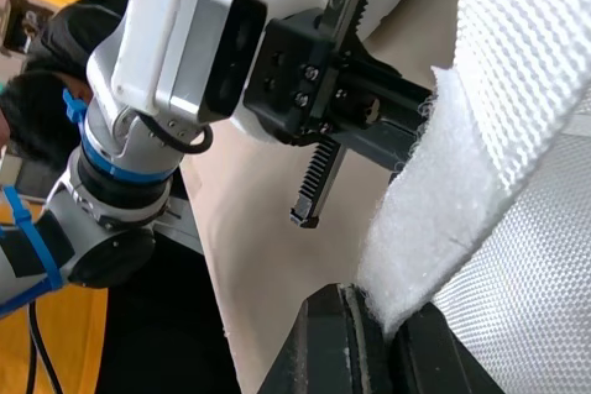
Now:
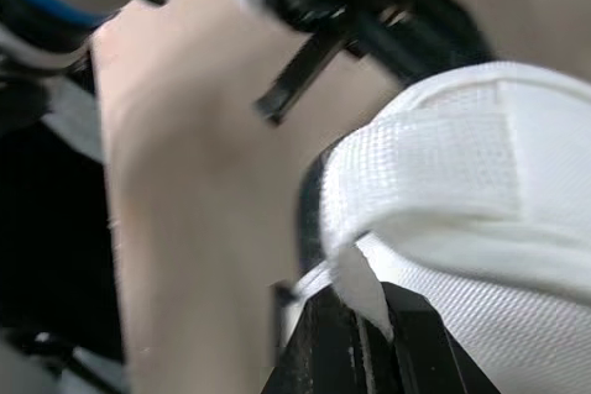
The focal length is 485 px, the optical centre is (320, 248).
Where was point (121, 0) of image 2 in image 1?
[177, 157]
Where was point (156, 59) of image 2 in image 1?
[230, 178]
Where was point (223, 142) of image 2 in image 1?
[295, 239]
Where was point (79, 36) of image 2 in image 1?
[159, 187]
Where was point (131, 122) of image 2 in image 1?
[223, 238]
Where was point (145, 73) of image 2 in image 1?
[224, 192]
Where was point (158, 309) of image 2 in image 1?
out of view
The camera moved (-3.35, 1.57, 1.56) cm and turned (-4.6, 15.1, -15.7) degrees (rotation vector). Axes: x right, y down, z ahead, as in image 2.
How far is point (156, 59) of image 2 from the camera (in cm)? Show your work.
Same point in image 1: (230, 178)
Lens distortion: small
Corrected for the turn = (230, 178) rotated by (4.6, -15.1, 15.7) degrees = (118, 87)
Disparity in x = 118 - 156 = -38 px
Pixels from centre = 118 - 320 = -202 px
Depth = (focal length * move right - pixels from centre * move ahead) / disparity = (485 * (-3.35) - (-202) * 1.56) / (-38) = (-1624.75 - (-315.12)) / (-38) = -1309.63 / (-38) = 34.5 cm
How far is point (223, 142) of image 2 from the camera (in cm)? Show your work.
Same point in image 1: (295, 239)
Lens distortion: small
Corrected for the turn = (295, 239) rotated by (4.6, -15.1, 15.7) degrees = (172, 174)
Disparity in x = 172 - 223 = -51 px
Pixels from centre = 172 - 320 = -148 px
Depth = (focal length * move right - pixels from centre * move ahead) / disparity = (485 * (-3.35) - (-148) * 1.56) / (-51) = (-1624.75 - (-230.88)) / (-51) = -1393.87 / (-51) = 27.3 cm
